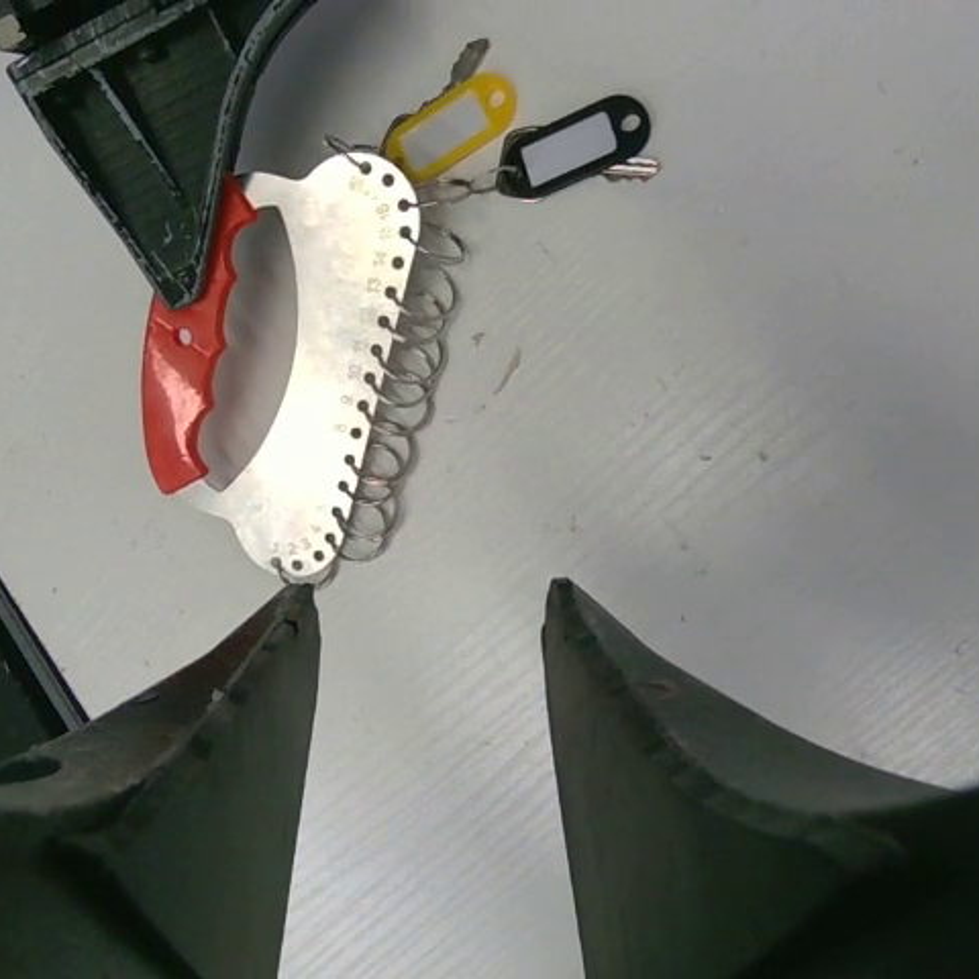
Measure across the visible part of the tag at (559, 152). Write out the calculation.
Actual size ≈ 5.0 cm
Opposite edges: (502, 174), (649, 120)
Size in the image = √((649 − 502)² + (174 − 120)²) = 157 px
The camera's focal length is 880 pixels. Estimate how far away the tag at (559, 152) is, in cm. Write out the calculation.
Depth = focal length × actual size ÷ size in the image = 880 × 5.0 ÷ 157 = 28.0 cm
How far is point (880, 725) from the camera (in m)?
0.254
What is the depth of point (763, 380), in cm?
26.5
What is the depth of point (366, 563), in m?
0.321
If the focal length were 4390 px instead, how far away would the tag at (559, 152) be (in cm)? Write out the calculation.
Depth = focal length × actual size ÷ size in the image = 4390 × 5.0 ÷ 157 = 139.8 cm
